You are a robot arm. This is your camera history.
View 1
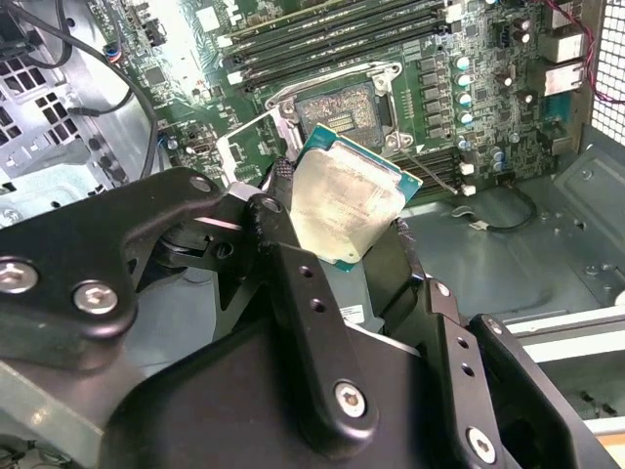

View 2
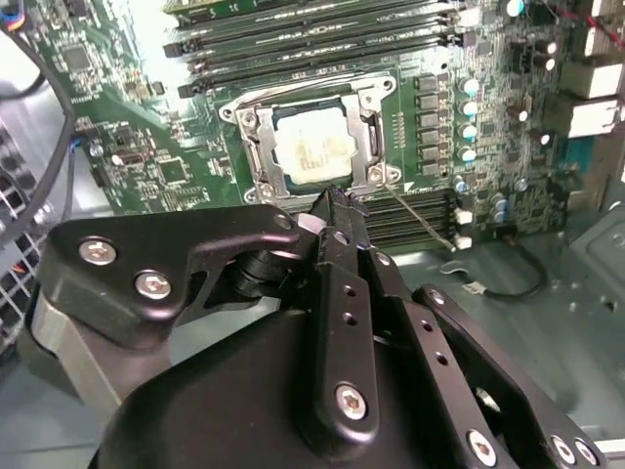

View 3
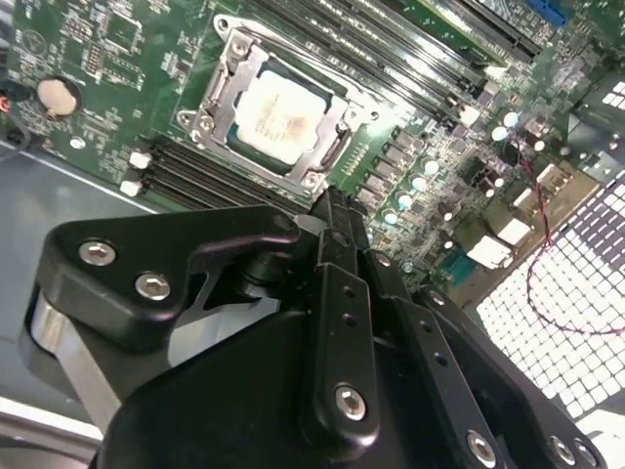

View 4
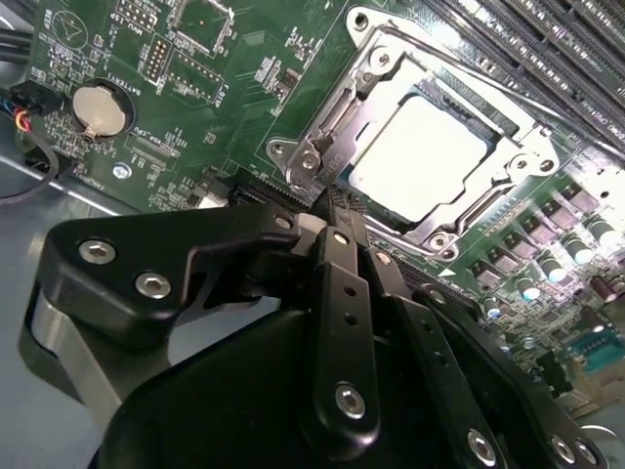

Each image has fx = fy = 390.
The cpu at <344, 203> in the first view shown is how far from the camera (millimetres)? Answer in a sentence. Looking through the camera, the cpu at <344, 203> in the first view shown is about 144mm away.
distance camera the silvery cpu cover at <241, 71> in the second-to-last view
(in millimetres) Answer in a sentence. The silvery cpu cover at <241, 71> in the second-to-last view sits 203mm from the camera.
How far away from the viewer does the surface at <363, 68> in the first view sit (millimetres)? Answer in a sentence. By my estimate, the surface at <363, 68> in the first view is 274mm from the camera.
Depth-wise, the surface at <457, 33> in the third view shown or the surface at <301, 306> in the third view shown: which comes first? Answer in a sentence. In the depth comparison of the surface at <457, 33> in the third view shown and the surface at <301, 306> in the third view shown, the closer one is the surface at <301, 306> in the third view shown.
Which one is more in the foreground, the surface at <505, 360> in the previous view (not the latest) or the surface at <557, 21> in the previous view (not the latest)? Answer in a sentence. Between the surface at <505, 360> in the previous view (not the latest) and the surface at <557, 21> in the previous view (not the latest), the one closer to the camera is the surface at <505, 360> in the previous view (not the latest).
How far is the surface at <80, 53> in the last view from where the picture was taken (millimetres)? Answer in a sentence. The z-distance from the camera to the surface at <80, 53> in the last view is 141mm.
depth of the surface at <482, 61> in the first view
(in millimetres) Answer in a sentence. The scene depth at the surface at <482, 61> in the first view is 270mm.
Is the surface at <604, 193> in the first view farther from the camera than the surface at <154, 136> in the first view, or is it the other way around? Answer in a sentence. Comparing the surface at <604, 193> in the first view with the surface at <154, 136> in the first view, the object at greater depth is the surface at <154, 136> in the first view.
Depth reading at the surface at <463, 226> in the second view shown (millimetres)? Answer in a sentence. The picture puts the surface at <463, 226> in the second view shown at a depth of 248mm.
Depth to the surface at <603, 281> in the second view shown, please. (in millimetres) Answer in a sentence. The range from the camera to the surface at <603, 281> in the second view shown is 196mm.
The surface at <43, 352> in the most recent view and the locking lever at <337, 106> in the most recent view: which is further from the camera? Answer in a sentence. Checking the surface at <43, 352> in the most recent view against the locking lever at <337, 106> in the most recent view, the farther from the camera turns out to be the locking lever at <337, 106> in the most recent view.
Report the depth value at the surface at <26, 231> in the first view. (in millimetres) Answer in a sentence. Seen from the camera, the surface at <26, 231> in the first view lies at a depth of 64mm.
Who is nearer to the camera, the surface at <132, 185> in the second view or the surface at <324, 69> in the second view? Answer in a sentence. Between the surface at <132, 185> in the second view and the surface at <324, 69> in the second view, the one more in the foreground is the surface at <324, 69> in the second view.
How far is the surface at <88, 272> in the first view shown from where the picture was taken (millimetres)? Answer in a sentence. By my estimate, the surface at <88, 272> in the first view shown is 63mm from the camera.
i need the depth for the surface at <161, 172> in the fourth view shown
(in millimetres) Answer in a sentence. The surface at <161, 172> in the fourth view shown is at a depth of 168mm.
